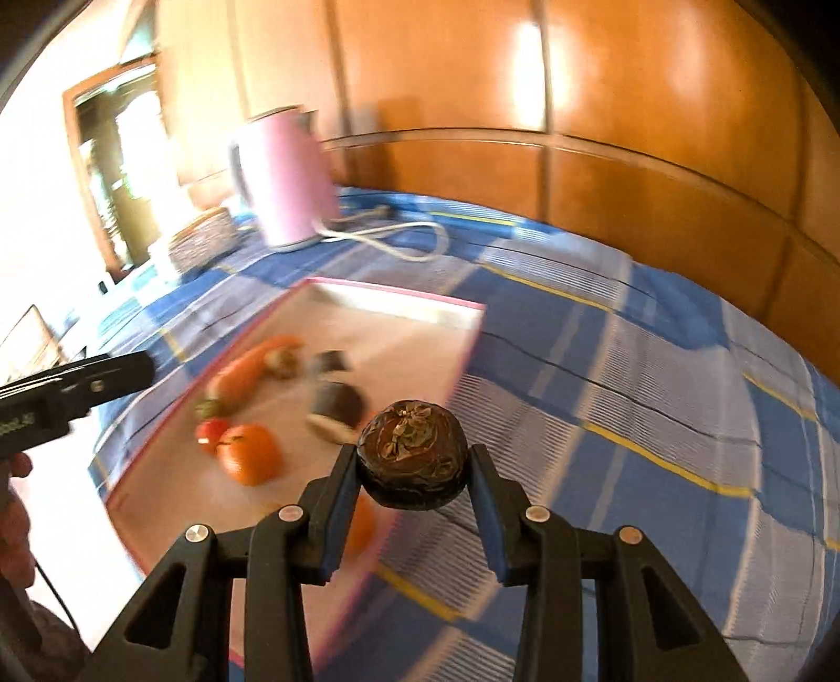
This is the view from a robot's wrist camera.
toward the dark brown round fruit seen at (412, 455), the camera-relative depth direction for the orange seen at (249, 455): closer
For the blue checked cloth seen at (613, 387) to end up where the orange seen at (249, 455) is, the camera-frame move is 10 in left, 1 in down and 2 in back.
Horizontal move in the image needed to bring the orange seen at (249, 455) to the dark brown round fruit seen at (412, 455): right.
